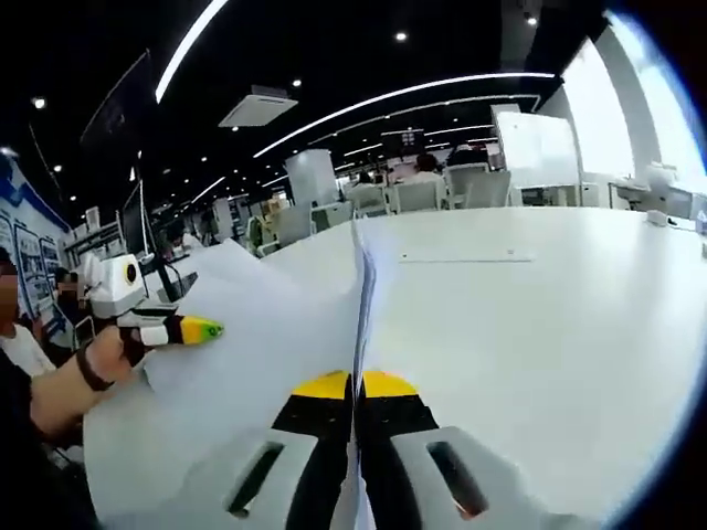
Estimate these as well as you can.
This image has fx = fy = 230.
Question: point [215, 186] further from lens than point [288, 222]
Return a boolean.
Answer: true

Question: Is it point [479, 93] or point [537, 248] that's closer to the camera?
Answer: point [537, 248]

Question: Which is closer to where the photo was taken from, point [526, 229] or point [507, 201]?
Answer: point [526, 229]

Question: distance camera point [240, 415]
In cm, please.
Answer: 14.1 centimetres

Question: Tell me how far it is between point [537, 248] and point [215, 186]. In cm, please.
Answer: 609.7 centimetres

